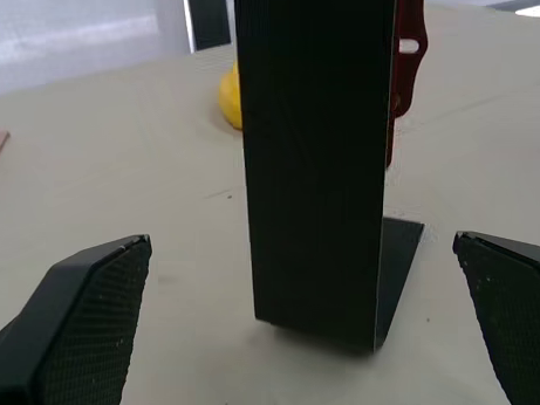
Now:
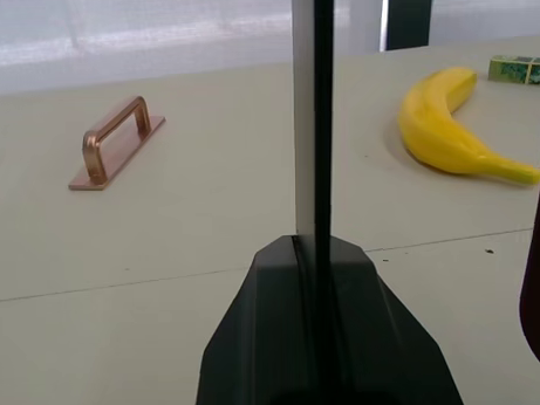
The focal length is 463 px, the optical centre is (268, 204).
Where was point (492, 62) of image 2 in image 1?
hidden
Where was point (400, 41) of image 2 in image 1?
[206, 41]
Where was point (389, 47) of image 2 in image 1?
[198, 48]
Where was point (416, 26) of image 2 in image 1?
[217, 25]
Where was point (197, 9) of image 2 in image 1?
[7, 29]
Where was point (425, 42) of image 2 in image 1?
[228, 40]
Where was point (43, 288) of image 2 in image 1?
out of view
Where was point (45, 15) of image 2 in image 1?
out of view
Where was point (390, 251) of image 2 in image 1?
[231, 190]
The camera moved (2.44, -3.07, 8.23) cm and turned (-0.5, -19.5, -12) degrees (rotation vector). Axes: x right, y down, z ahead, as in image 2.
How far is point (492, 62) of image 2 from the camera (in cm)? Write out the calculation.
In image 1: hidden, so can't triangulate
Depth ≈ 44.7 cm
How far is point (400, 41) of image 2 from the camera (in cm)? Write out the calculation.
In image 1: (206, 41)
Lens distortion: small
Without the rotation = (206, 41) rotated by (0.5, 19.5, 12) degrees = (401, 39)
Disparity in y = 39 − 41 = -2 px, too small to triangulate
Depth ≈ 69.5 cm
